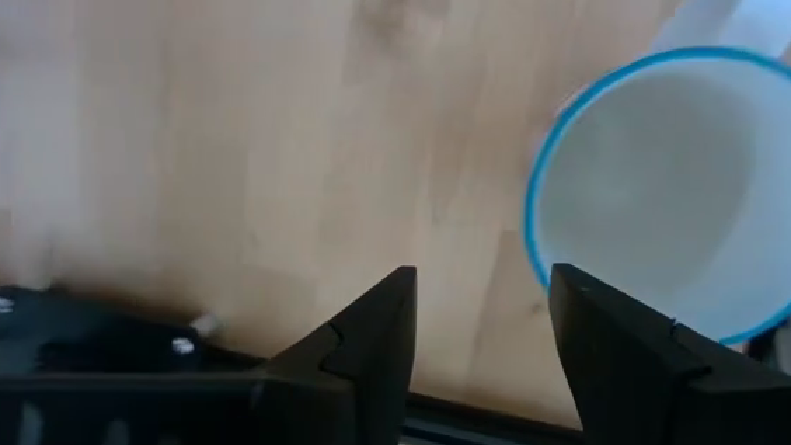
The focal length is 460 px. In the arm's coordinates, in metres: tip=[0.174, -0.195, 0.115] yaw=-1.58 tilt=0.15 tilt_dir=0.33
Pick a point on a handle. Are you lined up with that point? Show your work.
Handle: pixel (746, 11)
Going straight down, the gripper lands at: (465, 192)
Gap right in the image: about 0.072 m
Gap up in the image: about 0.068 m
Image right, in the arm's axes = (cos(yaw), sin(yaw)) = (cos(-1.58), sin(-1.58)) = (-0.009, -1.000)
Image up, in the arm's axes = (-sin(yaw), cos(yaw)) = (1.000, -0.009)
Move = gap right * image right + gap up * image up = 0.072 * (-0.009, -1.000) + 0.068 * (1.000, -0.009) = (0.067, -0.073) m
New position = tip + move = (0.174, -0.195) + (0.067, -0.073) = (0.241, -0.268) m
Distance to move = sqrt(0.067^2 + (-0.073)^2) = 0.099 m
Lined up (within 0.02 m)? 0.099 >= 0.02, so no
